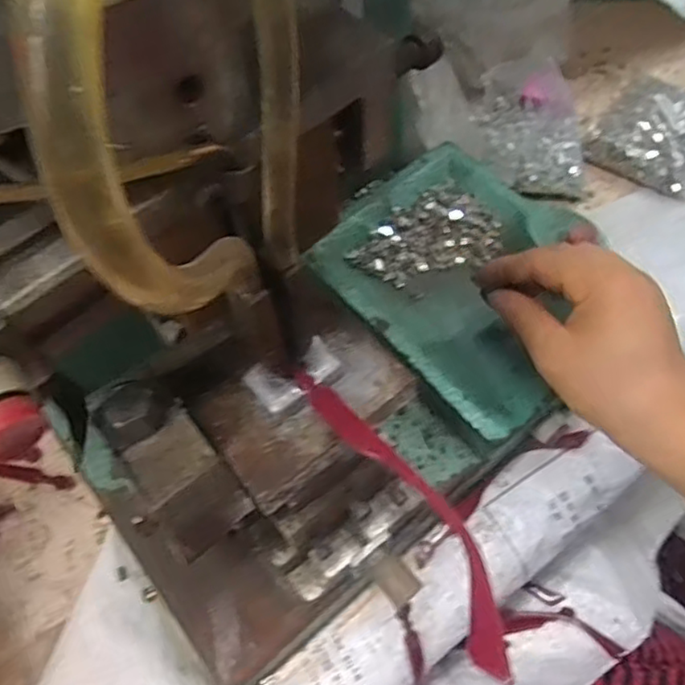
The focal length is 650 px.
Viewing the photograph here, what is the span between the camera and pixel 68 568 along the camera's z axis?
413 mm

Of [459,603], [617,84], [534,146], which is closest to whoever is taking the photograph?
[459,603]

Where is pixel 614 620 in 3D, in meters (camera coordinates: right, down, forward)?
(0.205, 0.209, 0.487)

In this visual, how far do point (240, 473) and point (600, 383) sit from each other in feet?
0.60

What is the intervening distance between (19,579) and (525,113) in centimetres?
50.5

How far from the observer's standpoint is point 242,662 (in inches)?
13.64

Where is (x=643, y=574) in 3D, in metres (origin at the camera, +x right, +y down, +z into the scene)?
(0.271, 0.209, 0.581)

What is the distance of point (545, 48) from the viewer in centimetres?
60.6

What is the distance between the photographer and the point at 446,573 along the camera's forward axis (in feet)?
1.30

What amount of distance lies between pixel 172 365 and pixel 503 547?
0.807 ft

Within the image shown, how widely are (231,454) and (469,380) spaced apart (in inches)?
7.49

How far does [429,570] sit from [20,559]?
261 mm

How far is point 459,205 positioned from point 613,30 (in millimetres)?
333

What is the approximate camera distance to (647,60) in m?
0.64

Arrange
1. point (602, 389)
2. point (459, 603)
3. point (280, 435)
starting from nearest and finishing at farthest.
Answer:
point (280, 435) < point (602, 389) < point (459, 603)

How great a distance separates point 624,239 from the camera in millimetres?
513

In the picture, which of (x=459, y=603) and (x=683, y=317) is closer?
(x=459, y=603)

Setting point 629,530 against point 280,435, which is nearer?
point 280,435

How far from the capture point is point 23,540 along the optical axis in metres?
0.42

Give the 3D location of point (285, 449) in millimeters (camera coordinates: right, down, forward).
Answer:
(-22, 41, 249)

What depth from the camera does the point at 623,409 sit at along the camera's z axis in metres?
0.32

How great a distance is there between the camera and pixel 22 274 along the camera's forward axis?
0.563 ft

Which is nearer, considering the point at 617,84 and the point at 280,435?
the point at 280,435
